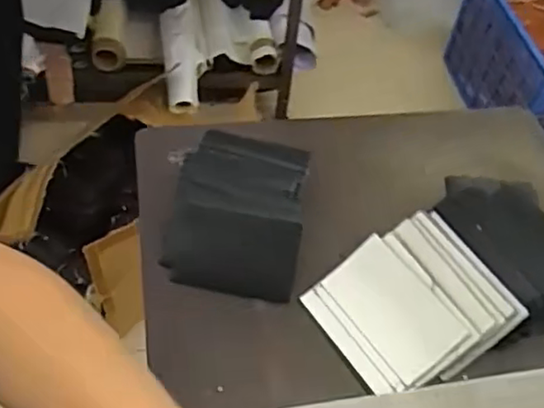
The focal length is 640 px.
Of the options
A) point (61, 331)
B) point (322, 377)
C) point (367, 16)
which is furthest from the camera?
point (367, 16)

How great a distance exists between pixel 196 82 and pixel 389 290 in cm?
153.7

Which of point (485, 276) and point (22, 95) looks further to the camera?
point (22, 95)

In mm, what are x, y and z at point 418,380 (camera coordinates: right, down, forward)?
(107, 130, 472)

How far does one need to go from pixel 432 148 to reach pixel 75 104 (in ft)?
4.958

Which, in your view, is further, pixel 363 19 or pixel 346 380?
pixel 363 19

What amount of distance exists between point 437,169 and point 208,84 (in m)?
1.398

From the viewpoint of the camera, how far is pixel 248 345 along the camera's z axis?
49.3cm

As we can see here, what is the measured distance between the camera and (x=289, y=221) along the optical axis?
538 mm

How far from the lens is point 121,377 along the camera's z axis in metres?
0.328

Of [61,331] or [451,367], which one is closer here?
[61,331]

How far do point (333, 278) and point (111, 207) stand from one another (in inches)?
44.33

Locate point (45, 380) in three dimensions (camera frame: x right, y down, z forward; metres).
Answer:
(-0.118, 0.092, 0.323)

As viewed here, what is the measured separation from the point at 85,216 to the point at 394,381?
47.34 inches

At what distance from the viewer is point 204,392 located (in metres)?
0.461

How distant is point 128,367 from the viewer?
0.330 meters

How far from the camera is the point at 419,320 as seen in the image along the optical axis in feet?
1.592

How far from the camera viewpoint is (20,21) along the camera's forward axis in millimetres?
1740

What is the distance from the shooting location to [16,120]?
6.356 feet

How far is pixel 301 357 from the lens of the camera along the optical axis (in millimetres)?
491

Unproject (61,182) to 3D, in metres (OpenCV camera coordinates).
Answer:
(-0.515, -0.051, 1.535)

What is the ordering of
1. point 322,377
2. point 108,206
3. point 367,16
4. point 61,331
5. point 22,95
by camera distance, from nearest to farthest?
point 61,331 < point 322,377 < point 108,206 < point 22,95 < point 367,16

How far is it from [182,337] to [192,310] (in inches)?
0.95
